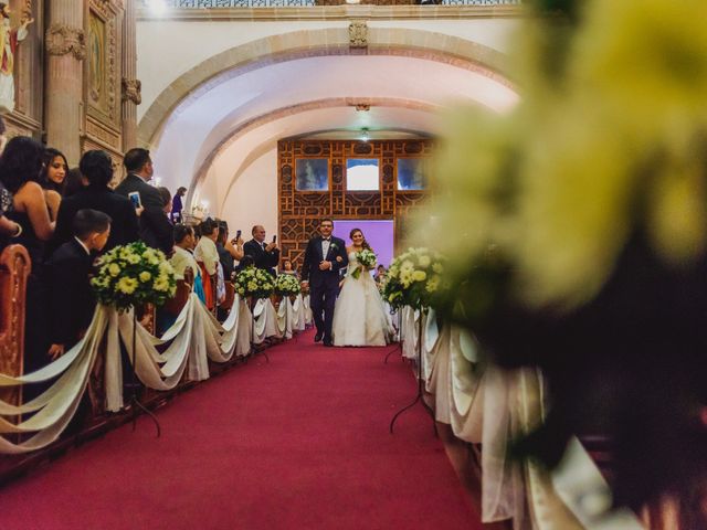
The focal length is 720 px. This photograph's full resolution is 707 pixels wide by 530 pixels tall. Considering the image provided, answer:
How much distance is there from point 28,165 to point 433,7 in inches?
423

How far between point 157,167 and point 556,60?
1488cm

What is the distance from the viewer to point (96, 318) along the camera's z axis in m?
3.80

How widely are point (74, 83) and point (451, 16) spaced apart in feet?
24.5

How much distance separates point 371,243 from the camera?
2045 cm

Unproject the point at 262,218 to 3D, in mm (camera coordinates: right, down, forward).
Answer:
(-2576, -1327, 20406)

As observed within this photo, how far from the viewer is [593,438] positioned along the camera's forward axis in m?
0.41

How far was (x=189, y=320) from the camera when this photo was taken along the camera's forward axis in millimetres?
5418

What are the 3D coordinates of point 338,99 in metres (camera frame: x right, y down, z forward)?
(-0.36, -3.96, 17.30)

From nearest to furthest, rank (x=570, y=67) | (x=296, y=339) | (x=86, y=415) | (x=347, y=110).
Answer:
(x=570, y=67)
(x=86, y=415)
(x=296, y=339)
(x=347, y=110)

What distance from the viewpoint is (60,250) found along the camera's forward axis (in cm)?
369

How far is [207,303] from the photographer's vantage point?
705cm

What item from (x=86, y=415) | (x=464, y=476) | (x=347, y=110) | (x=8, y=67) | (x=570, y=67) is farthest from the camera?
(x=347, y=110)

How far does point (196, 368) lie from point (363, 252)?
164 inches

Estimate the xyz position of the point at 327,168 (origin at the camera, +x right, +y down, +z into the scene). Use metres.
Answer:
(-0.74, -2.74, 20.48)

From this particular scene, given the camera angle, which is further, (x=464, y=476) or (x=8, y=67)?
(x=8, y=67)

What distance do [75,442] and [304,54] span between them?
10.9m

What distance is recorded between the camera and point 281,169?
20375 mm

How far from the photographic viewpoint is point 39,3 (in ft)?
25.6

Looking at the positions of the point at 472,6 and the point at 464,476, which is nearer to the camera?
the point at 464,476

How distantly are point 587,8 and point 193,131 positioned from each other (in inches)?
633

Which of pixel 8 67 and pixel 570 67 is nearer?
pixel 570 67

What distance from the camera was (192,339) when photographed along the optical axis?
552 cm
